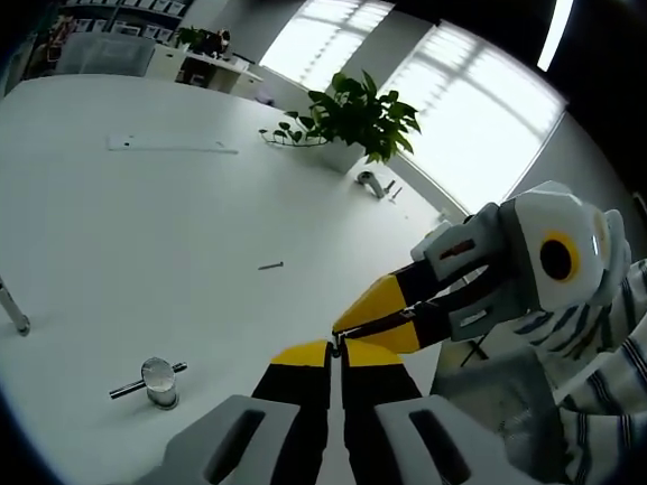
Prompt: What's the distance from my viewpoint to the loose cotter pin at column 273, row 264? Tell me briefly.
Response: 11.7 inches.

Prompt: Let me know the depth of the surface at column 227, row 84. Answer in a sentence.
Response: I'd estimate 92.9 inches.

Prompt: So how far away from us is the surface at column 163, row 113 in this picture? Tell me briefly.
Response: Around 16.2 inches.

Prompt: Please report the distance between the lens and the surface at column 225, row 122. Answer in a sentence.
Response: It's roughly 22.7 inches from the lens.

Prompt: Identify the one closer to the camera: the surface at column 211, row 398 or the surface at column 166, row 170. Answer in a sentence.
Response: The surface at column 211, row 398 is nearer.

Prompt: What's the depth to the surface at column 391, row 59? Tell me briefly.
Response: Somewhere near 78.6 inches.

Prompt: How far is the surface at column 511, row 180 from where the picture was taken? Answer in a sentence.
Response: The depth is 67.9 inches.

Prompt: What distance is there between the loose cotter pin at column 273, row 264 and the surface at column 211, row 398? Tell me briefly.
Response: Around 7.2 inches, point to point.

